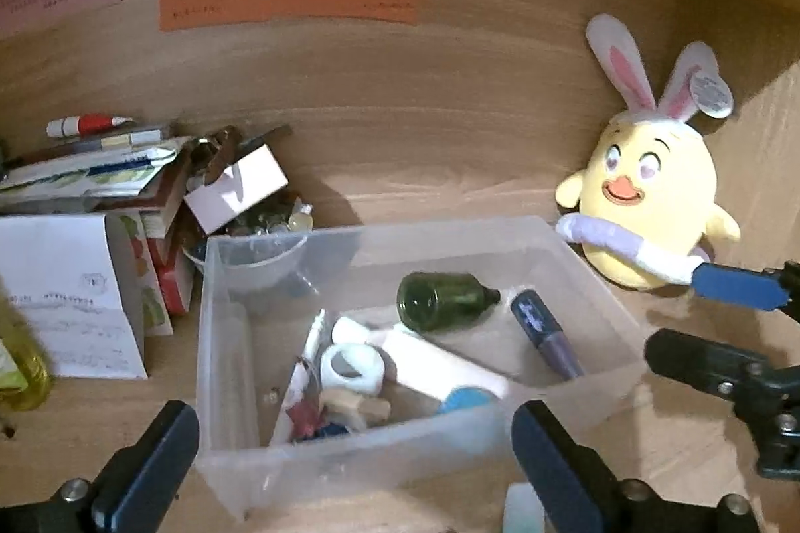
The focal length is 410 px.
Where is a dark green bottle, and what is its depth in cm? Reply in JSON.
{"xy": [431, 302], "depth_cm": 27.7}
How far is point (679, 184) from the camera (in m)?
0.268
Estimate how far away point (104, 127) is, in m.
0.266
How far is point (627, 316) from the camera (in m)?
0.221
